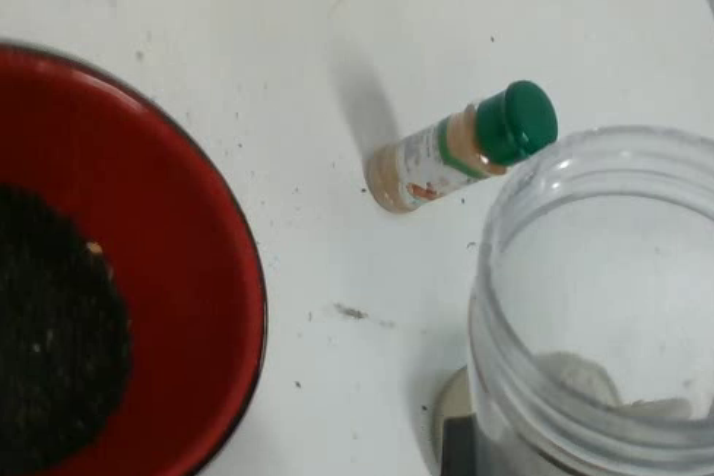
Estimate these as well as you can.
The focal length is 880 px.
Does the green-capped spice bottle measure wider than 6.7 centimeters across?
no

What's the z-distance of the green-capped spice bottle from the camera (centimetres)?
42 centimeters

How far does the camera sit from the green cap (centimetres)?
40 centimeters

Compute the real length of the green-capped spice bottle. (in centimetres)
11 centimeters

